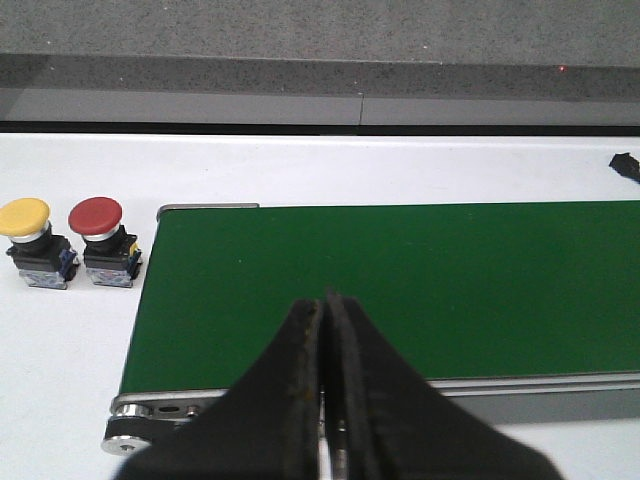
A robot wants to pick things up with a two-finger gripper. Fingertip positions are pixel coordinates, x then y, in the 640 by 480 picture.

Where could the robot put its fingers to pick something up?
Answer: [[66, 255], [143, 226]]

